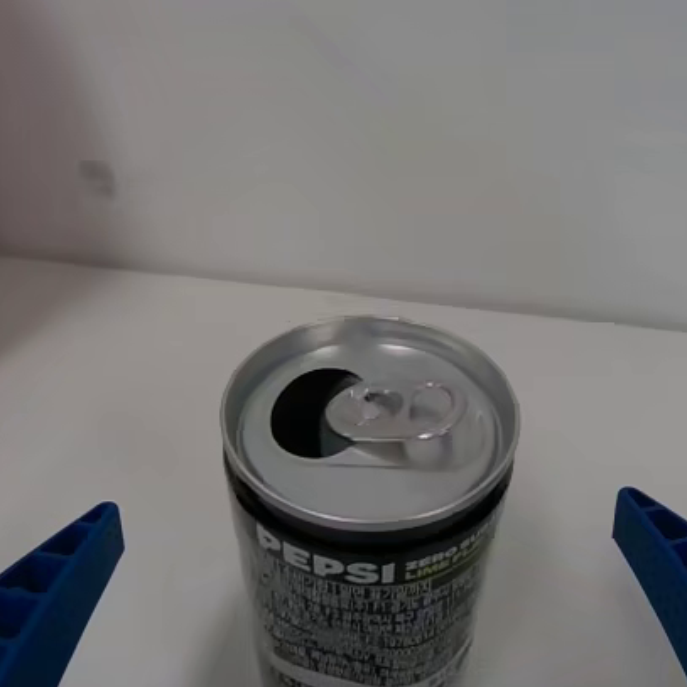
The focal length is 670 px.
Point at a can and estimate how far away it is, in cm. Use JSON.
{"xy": [367, 497], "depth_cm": 10.3}
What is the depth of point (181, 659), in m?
0.181
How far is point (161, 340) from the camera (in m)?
0.297
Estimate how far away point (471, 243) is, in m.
0.308
